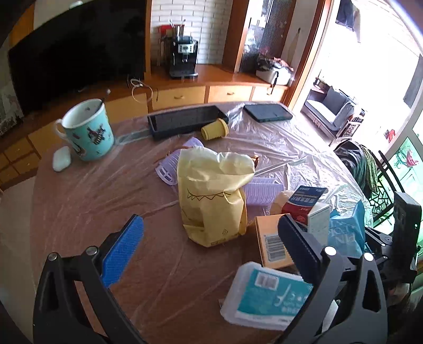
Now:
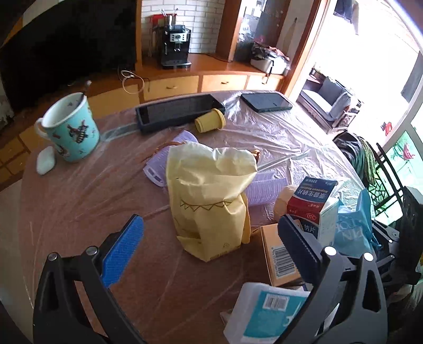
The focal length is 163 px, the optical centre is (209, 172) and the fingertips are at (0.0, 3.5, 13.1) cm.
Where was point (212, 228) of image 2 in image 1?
[213, 217]
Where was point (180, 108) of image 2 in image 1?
[188, 118]
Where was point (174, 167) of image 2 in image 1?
[184, 167]
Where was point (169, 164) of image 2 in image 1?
[180, 164]
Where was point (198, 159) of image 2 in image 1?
[204, 161]
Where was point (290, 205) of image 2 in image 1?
[284, 209]
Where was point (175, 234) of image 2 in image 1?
[182, 224]
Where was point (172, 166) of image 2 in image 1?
[182, 165]
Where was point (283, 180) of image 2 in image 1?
[279, 186]
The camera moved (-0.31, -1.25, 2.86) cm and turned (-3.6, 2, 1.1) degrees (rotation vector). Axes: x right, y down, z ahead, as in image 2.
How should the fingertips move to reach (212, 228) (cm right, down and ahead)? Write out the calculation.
In image 1: (213, 217)
Lens distortion: small
With the camera's turn undone = (213, 217) rotated by (3.6, -2, -1.1) degrees = (208, 206)
Parallax in y = 206 - 228 = -22 px
Pixels from centre = 206 - 172 = 34 px
Depth = (focal length * move down - pixels from centre * move ahead) / parallax = (163 * (-1.25) - 34 * 2.86) / (-22) = (-203.75 - 97.24) / (-22) = -300.99 / (-22) = 13.7 cm
Right of the camera = (x - centre x) * depth / focal length = (212 - 209) * 13.7 / 163 = 0.3 cm
Down from the camera = (y - centre y) * depth / focal length = (228 - 172) * 13.7 / 163 = 4.7 cm
From the fingertips = (right, down, depth) - fingertips = (0.3, 4.7, 13.7) - (0.0, 3.5, 13.1) = (0.3, 1.2, 0.6) cm
Between the fingers? maybe
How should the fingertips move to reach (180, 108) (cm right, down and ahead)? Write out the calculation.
In image 1: (188, 118)
Lens distortion: small
With the camera's turn undone = (188, 118) rotated by (3.6, -2, -1.1) degrees = (180, 107)
Parallax in y = 107 - 108 = -1 px, too small to triangulate
Depth ~ 26.5 cm
Right of the camera ~ -5.1 cm
Down from the camera ~ -11.1 cm
From the fingertips = (right, down, depth) - fingertips = (-5.1, -11.1, 26.5) - (0.0, 3.5, 13.1) = (-5.1, -14.6, 13.4) cm
Between the fingers? no
